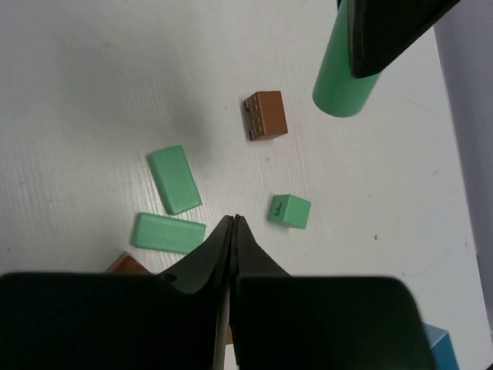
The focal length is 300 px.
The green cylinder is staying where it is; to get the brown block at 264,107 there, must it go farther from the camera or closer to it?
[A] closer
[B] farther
A

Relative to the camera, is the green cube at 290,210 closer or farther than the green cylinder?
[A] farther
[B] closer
A

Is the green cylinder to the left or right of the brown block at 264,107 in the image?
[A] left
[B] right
B

